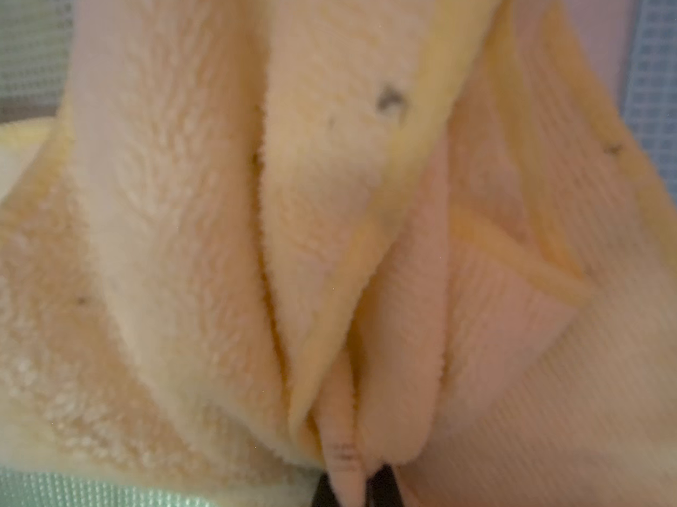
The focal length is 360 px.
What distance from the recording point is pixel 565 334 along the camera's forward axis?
0.075 m

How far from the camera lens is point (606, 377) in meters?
0.075

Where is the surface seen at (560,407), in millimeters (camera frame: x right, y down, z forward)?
(51, 33, 78)

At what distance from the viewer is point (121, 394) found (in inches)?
3.02

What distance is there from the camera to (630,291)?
71 millimetres

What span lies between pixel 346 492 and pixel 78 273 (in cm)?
6.5

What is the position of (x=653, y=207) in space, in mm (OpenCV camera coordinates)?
(64, -9, 68)

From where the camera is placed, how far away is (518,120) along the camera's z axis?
0.067 m

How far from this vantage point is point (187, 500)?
124mm

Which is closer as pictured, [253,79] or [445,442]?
[253,79]

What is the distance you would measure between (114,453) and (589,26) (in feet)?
0.403

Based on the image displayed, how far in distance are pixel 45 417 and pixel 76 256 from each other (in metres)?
0.029

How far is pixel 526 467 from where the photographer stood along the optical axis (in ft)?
0.272

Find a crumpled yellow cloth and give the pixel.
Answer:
[202,214]

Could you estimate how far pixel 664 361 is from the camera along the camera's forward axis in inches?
2.83

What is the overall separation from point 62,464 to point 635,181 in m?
0.125
